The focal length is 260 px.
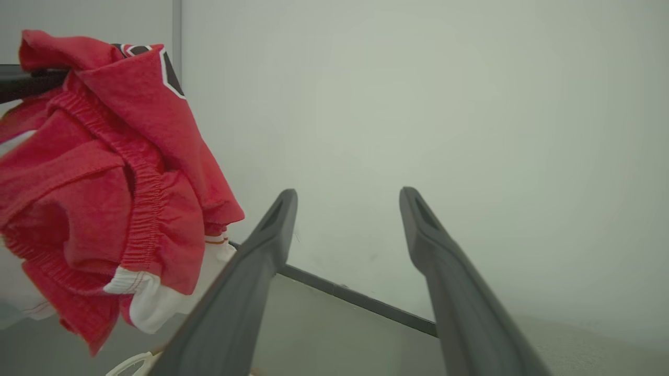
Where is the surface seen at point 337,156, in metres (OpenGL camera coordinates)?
(0.007, 0.152, -0.767)

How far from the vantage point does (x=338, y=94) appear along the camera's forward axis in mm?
712

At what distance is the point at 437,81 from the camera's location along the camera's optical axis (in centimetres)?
61.9

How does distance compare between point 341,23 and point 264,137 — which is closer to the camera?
point 341,23

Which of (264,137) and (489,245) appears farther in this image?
(264,137)

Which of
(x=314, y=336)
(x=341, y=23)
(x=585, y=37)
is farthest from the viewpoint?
(x=314, y=336)

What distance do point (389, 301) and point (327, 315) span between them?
0.212 meters

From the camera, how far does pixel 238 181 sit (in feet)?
3.010

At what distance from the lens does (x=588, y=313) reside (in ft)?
2.174

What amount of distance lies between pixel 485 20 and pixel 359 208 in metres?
0.541

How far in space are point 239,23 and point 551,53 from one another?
79.6 cm

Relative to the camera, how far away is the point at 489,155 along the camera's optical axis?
631 millimetres

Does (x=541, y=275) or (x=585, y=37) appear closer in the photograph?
(x=585, y=37)

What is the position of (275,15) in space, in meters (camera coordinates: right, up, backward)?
(-0.164, 0.525, -0.695)

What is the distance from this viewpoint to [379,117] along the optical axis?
0.693 m

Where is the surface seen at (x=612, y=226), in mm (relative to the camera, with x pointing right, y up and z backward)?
(659, -47, -584)

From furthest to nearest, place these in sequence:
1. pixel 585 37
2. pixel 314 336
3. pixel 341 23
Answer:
pixel 314 336
pixel 341 23
pixel 585 37

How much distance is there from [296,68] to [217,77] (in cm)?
28.7

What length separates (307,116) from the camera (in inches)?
30.04

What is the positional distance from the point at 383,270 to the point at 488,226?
33.0cm

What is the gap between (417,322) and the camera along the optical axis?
849 millimetres

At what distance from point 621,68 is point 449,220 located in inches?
18.63

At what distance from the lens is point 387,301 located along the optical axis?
0.865 metres
